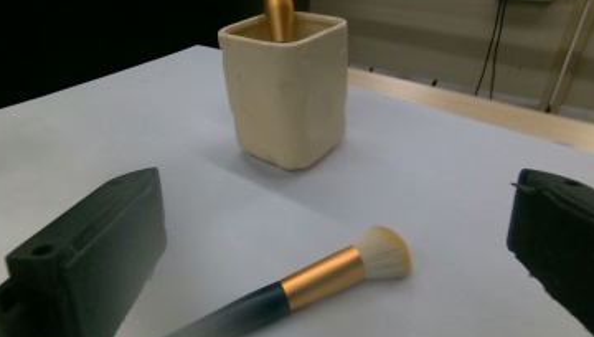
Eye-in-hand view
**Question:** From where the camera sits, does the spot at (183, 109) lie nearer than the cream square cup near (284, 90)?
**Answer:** no

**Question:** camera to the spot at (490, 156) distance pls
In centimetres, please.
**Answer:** 29.8 cm

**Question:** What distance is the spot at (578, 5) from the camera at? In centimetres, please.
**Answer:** 106.6 cm

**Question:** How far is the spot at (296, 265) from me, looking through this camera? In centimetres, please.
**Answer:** 22.3 cm

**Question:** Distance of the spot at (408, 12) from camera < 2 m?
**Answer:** yes

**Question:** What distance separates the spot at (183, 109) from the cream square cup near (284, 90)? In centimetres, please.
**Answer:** 20.3 cm

